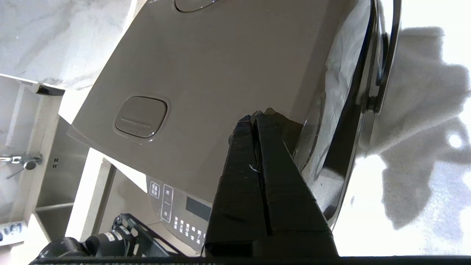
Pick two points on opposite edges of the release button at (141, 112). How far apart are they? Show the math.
True size: about 3.9 cm
Opposite edges: (134, 136), (147, 96)
Size in the image = sqrt((147 - 134)^2 + (136 - 96)^2) = 42 px
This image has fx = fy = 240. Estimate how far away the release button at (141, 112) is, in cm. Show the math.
Distance from the camera = focal length * true size / size in the image = 240 * 3.9 / 42 = 22.3 cm
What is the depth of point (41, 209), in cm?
111.0
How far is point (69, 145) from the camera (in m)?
1.126
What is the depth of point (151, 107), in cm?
21.8
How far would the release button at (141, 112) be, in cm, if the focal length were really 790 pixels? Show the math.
Distance from the camera = focal length * true size / size in the image = 790 * 3.9 / 42 = 73.4 cm
